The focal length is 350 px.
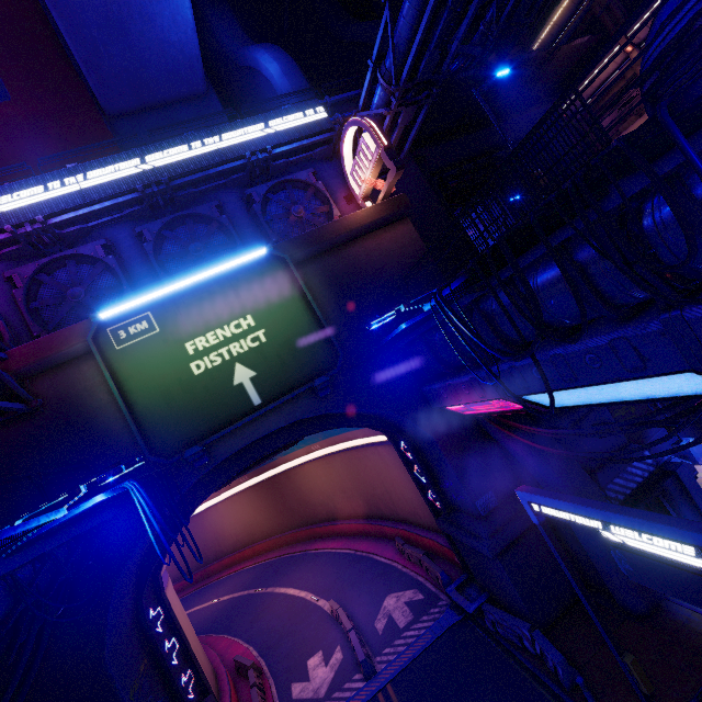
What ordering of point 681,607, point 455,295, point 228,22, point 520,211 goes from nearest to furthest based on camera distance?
point 520,211
point 455,295
point 681,607
point 228,22

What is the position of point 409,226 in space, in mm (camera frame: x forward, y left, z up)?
(16875, -2821, 5985)

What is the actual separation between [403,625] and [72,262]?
23703mm

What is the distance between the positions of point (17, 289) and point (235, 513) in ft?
120

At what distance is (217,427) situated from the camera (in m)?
12.4

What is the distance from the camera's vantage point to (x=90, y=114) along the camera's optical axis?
2394cm

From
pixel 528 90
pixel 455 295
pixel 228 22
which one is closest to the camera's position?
pixel 455 295

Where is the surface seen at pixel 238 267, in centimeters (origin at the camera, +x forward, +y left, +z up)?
(1388, 444, 332)

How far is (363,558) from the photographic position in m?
27.4

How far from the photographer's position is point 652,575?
667 centimetres

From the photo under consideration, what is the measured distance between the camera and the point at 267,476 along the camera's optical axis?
40344 mm

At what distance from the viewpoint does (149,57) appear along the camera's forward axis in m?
22.7

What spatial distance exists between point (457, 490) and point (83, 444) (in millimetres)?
14401

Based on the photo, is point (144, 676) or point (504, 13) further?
point (504, 13)

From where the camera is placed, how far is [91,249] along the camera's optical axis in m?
15.4

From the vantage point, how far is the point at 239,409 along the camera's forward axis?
12.7 meters

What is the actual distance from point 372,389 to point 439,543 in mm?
12546

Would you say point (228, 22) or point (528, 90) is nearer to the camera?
point (528, 90)

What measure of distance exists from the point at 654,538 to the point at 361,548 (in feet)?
86.5

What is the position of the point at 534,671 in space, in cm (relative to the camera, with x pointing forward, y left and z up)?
(1238, -648, -1132)

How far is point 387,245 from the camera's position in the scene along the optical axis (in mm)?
16391

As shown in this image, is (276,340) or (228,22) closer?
(276,340)

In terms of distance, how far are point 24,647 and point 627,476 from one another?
770 inches
